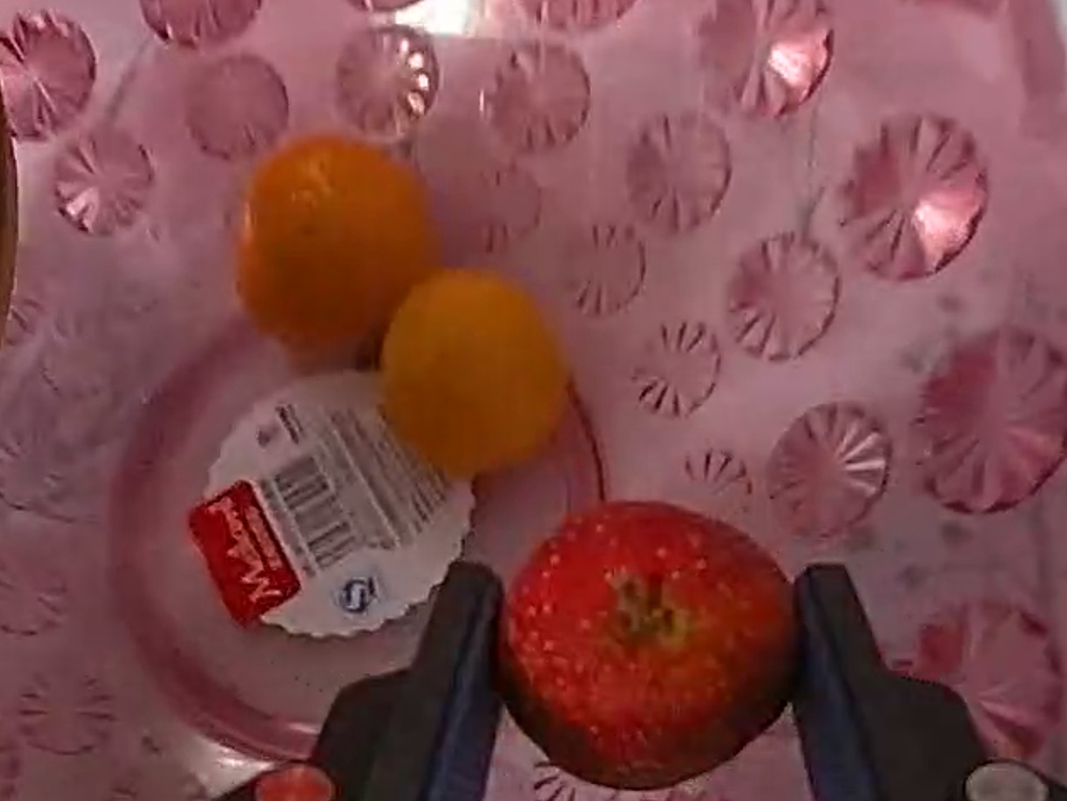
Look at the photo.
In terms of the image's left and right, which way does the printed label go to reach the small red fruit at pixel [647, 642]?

Right

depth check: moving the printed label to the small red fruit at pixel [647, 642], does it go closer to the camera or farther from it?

Closer

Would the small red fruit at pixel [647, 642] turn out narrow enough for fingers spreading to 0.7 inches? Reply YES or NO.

NO

